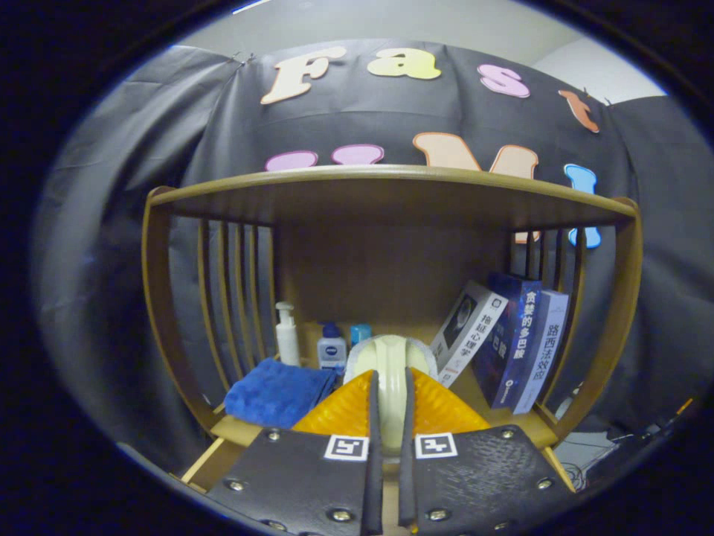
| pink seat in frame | no |
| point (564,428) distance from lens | 16.2 centimetres |
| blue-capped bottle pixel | (332,346) |
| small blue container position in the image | (360,332) |
